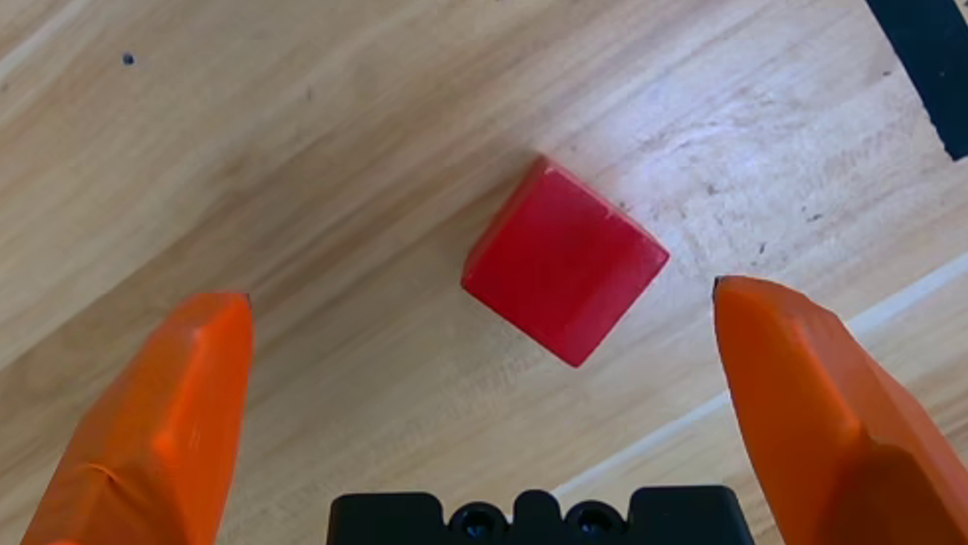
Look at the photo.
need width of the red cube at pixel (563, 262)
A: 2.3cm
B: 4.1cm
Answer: B
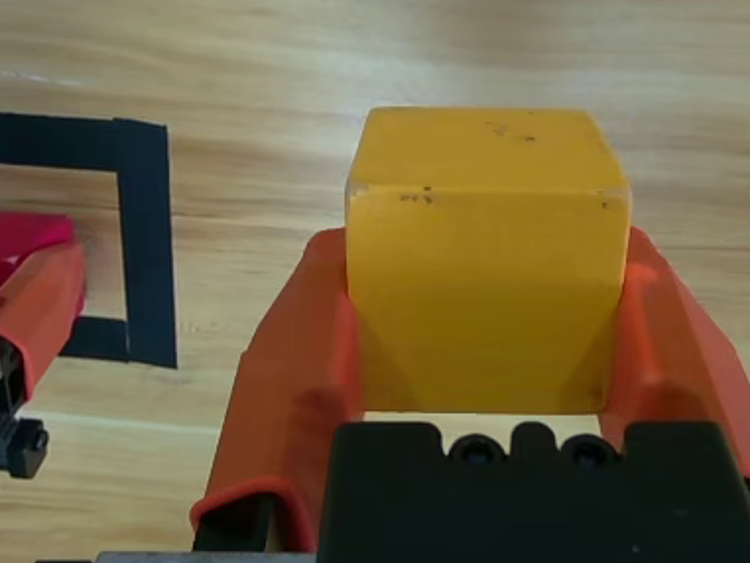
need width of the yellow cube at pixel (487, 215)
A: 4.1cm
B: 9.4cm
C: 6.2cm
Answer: A
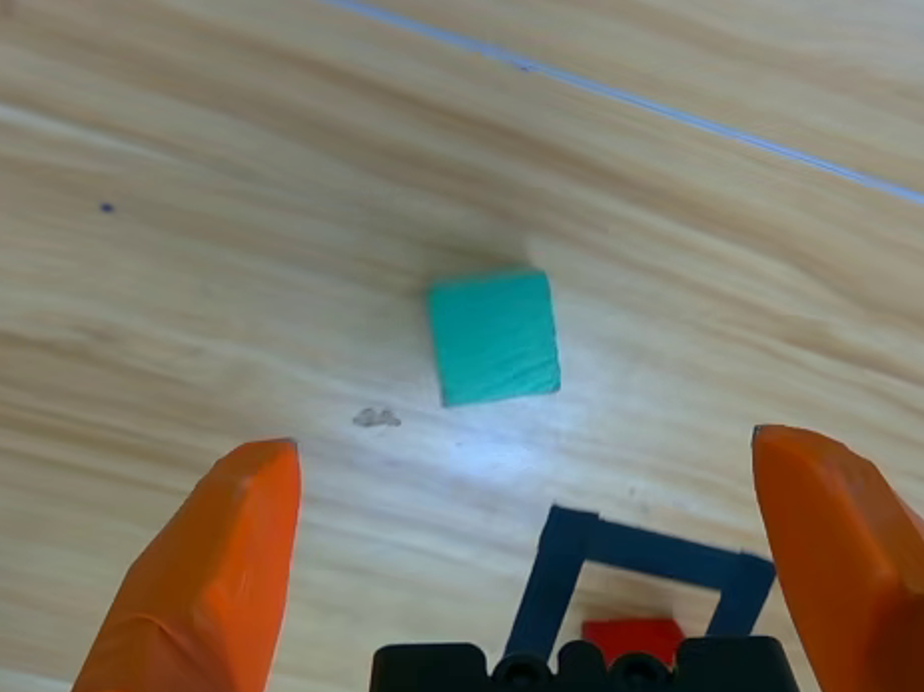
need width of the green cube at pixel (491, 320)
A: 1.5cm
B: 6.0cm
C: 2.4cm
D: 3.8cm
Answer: D
